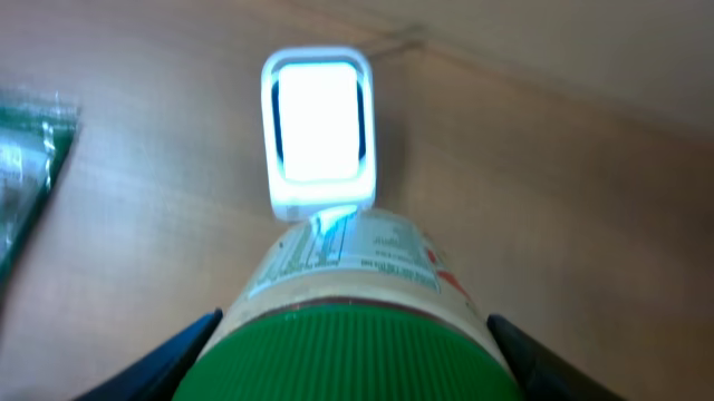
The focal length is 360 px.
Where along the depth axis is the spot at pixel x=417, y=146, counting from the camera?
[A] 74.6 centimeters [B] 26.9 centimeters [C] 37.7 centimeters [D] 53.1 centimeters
C
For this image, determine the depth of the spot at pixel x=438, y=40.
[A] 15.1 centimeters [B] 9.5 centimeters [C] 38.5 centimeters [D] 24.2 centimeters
C
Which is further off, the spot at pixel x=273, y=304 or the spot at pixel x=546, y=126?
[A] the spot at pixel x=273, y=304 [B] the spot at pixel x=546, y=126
B
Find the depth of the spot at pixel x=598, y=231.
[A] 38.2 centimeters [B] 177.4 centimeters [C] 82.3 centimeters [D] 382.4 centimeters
A
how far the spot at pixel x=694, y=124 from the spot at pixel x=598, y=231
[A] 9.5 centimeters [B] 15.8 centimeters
B
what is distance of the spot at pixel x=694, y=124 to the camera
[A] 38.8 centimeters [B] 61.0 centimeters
A
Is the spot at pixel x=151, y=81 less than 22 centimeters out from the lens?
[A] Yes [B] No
B
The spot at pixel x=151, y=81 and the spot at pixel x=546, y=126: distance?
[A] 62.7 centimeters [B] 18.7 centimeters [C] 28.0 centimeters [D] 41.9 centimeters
D
